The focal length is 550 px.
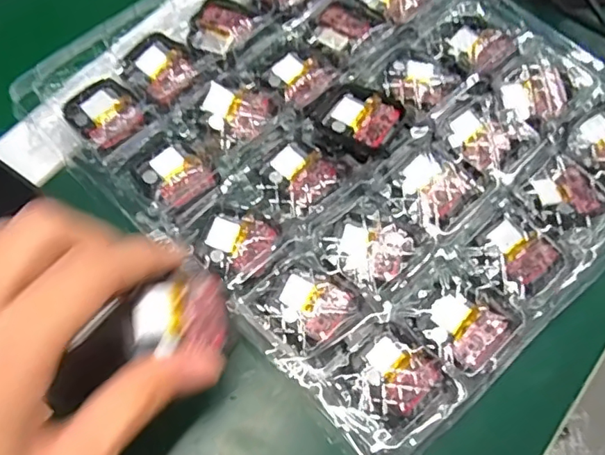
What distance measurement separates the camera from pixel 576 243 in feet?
0.973

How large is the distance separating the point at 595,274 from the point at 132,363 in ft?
0.769

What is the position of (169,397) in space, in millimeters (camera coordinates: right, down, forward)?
(-49, 62, 189)

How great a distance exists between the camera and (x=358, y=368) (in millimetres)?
257

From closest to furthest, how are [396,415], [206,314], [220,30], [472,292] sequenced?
[206,314]
[396,415]
[472,292]
[220,30]

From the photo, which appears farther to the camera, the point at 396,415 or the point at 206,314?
the point at 396,415

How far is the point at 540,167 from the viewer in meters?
0.319

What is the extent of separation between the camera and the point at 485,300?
27.8 centimetres

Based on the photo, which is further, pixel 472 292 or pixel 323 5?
pixel 323 5

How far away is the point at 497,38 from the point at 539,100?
0.048m

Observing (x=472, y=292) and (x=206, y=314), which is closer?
(x=206, y=314)

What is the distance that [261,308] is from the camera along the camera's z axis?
0.877ft

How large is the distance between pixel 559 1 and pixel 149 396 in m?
0.366

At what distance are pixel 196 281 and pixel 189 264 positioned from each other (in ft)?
0.163

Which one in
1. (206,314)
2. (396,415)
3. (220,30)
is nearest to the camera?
(206,314)

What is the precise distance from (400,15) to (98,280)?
27.4 cm

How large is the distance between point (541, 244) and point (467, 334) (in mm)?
65

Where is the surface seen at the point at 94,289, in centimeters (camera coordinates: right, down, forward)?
(-6.9, 2.1, 17.3)

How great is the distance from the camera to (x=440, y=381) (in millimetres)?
251

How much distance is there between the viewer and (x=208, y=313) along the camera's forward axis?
0.217 m

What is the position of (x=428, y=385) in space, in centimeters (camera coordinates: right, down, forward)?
(5.7, 7.5, 25.0)

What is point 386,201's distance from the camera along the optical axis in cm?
30.2

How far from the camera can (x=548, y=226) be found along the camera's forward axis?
0.981ft
